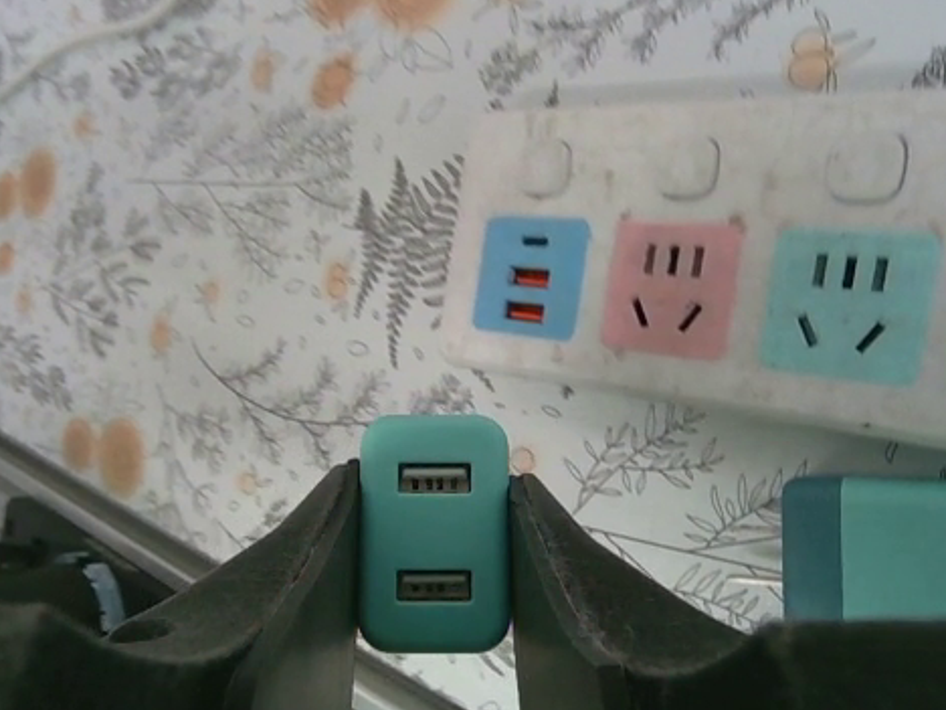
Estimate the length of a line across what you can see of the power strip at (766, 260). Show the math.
Actual size ≈ 7.6 cm
Endpoints: (766, 100), (766, 413)
Apparent size = 413 - 100 = 313 px
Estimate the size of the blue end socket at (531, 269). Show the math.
Actual size ≈ 3.4 cm
Endpoints: (522, 335), (539, 217)
Apparent size = sqrt((539 - 522)^2 + (335 - 217)^2) = 119 px
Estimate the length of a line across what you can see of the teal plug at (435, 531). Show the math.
Actual size ≈ 4.0 cm
Endpoints: (435, 415), (435, 652)
Apparent size = 652 - 415 = 237 px
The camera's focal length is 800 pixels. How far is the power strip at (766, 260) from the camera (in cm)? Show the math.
Distance = focal length * actual size / apparent size = 800 * 7.6 / 313 = 19.4 cm
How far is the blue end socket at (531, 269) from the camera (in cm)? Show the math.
Distance = focal length * actual size / apparent size = 800 * 3.4 / 119 = 22.9 cm
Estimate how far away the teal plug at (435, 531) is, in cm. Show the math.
Distance = focal length * actual size / apparent size = 800 * 4.0 / 237 = 13.5 cm
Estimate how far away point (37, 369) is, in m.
0.45
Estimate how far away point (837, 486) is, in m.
0.18
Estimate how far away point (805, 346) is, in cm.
18.5
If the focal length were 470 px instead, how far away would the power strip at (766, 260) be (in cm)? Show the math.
Distance = focal length * actual size / apparent size = 470 * 7.6 / 313 = 11.4 cm
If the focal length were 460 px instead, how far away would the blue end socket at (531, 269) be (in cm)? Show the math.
Distance = focal length * actual size / apparent size = 460 * 3.4 / 119 = 13.1 cm
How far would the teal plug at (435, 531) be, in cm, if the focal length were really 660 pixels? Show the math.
Distance = focal length * actual size / apparent size = 660 * 4.0 / 237 = 11.1 cm
